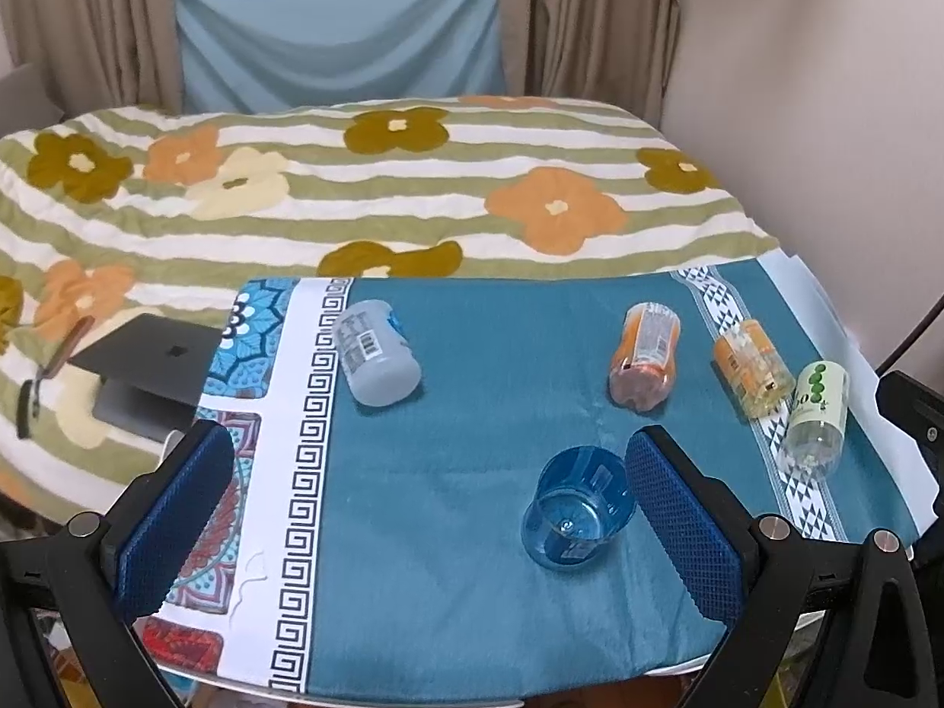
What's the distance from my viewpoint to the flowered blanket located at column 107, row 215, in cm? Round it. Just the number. 89
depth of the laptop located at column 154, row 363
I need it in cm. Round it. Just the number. 57
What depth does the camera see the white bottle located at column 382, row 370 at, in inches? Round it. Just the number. 14
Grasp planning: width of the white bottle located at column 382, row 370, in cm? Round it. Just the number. 6
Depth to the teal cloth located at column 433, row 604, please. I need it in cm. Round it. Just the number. 27
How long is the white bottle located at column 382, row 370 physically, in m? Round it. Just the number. 0.09
